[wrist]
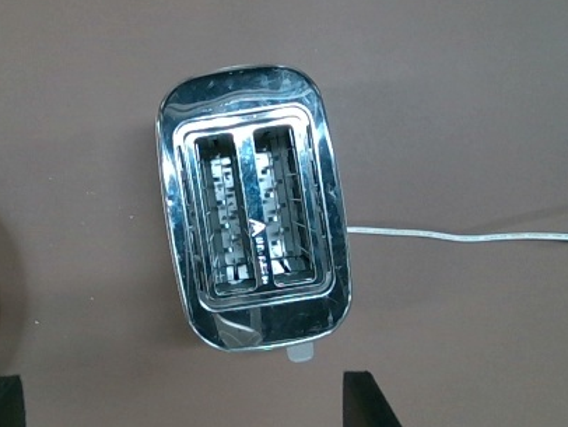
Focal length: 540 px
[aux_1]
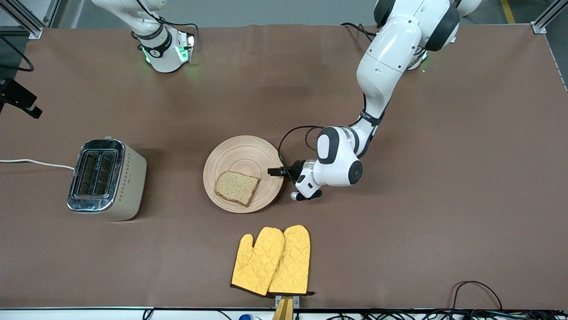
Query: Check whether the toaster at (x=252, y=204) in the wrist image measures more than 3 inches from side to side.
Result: Yes
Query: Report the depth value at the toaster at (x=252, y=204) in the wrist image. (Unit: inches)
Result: Around 18.8 inches
